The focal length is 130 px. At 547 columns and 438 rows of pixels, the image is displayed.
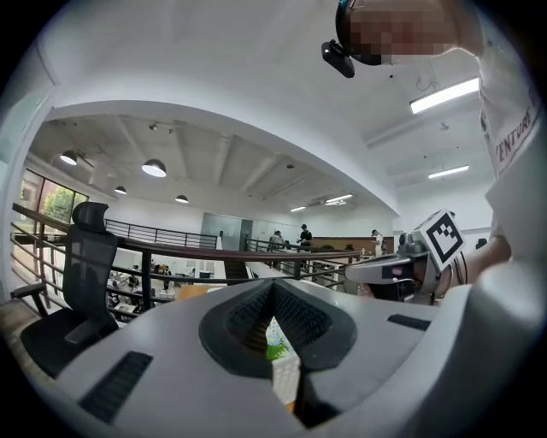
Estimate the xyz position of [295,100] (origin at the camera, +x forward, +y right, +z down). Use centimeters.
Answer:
(160.4, 38.2, -183.8)

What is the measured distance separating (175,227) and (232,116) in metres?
6.535

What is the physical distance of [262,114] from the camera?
122.5 cm

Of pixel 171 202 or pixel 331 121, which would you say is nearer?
pixel 331 121

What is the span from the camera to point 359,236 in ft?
15.866

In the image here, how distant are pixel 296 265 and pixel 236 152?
4002 millimetres

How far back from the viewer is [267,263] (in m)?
4.957

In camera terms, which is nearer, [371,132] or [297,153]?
[297,153]

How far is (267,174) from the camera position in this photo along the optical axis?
494.1 centimetres

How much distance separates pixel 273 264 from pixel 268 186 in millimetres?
3456

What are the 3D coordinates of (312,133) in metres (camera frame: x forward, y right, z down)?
(1.598, 0.585, -1.181)

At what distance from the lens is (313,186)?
5.271 metres

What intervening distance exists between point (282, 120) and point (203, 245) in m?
6.637

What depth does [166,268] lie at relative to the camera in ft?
18.477

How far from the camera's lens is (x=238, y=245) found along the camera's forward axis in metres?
7.127

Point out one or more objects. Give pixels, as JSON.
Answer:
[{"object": "flowers", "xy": [276, 349]}]

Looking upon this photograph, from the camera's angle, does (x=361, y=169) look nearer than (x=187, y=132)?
Yes

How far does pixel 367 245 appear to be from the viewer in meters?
4.344
